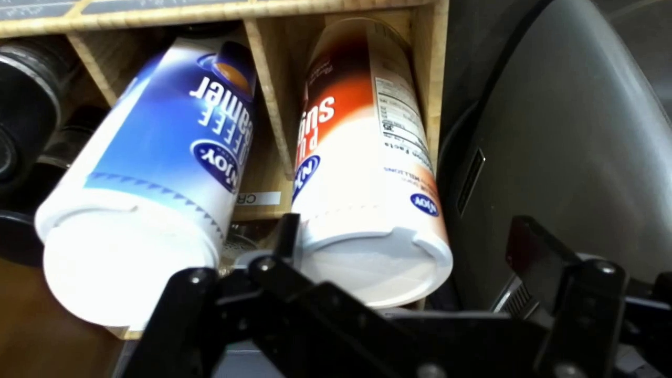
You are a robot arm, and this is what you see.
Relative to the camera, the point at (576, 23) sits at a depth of 21.1 cm.
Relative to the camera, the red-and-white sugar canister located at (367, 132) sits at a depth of 18.4 cm.
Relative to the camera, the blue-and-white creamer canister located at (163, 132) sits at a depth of 17.5 cm.
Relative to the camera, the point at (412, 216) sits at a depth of 15.4 cm.
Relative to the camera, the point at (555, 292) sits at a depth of 13.0 cm.
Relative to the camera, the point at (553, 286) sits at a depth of 13.0 cm.
